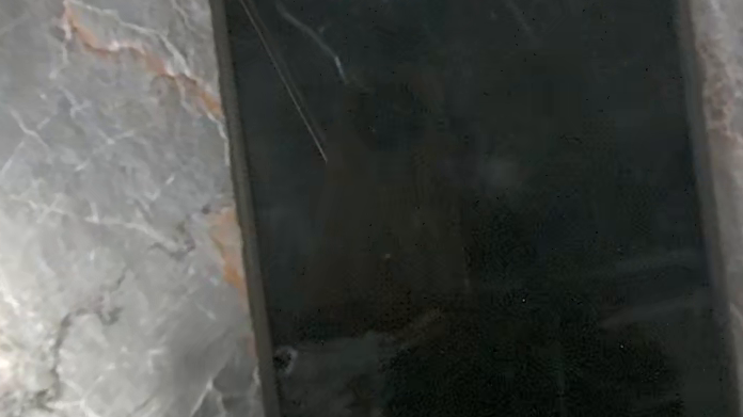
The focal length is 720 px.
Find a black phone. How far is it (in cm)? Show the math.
Pixel: (485, 279)
Edges: (252, 341), (718, 282)
Span in pixels = √((718 - 252)² + (341 - 282)²) = 470 px
Physical span ≈ 7.4 cm
Depth = focal length · physical span / span in pixels = 720 · 7.4 / 470 = 11.3 cm
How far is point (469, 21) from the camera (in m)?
0.12
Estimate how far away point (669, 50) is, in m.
0.12
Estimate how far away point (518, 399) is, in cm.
11.5
